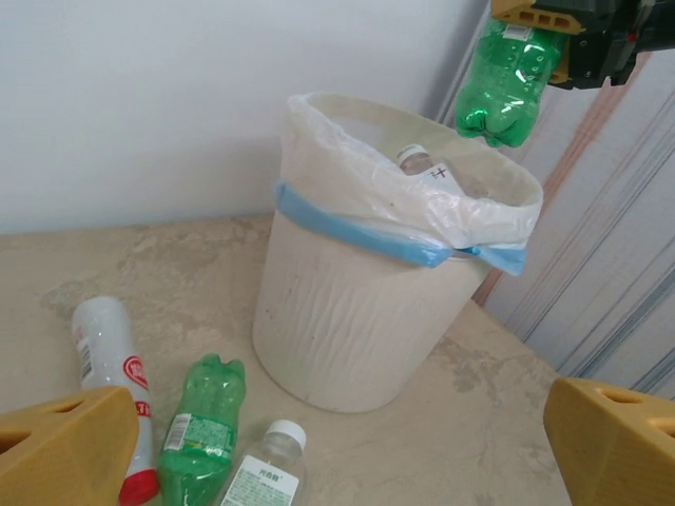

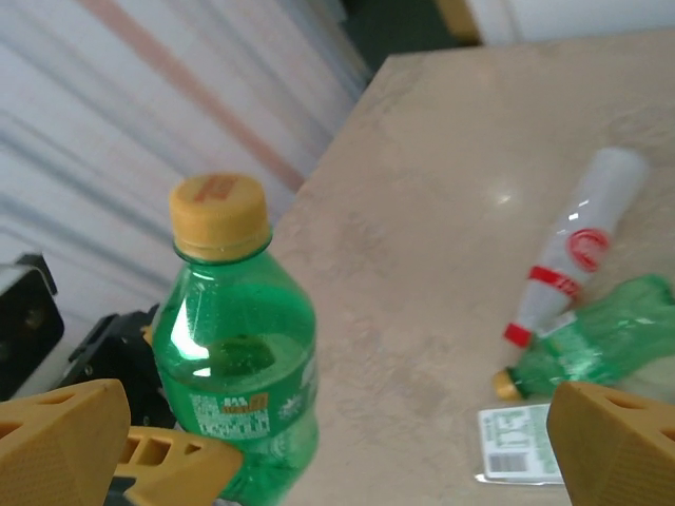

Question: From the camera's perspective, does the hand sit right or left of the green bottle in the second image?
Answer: Right.

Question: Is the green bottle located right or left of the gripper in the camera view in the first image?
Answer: Right.

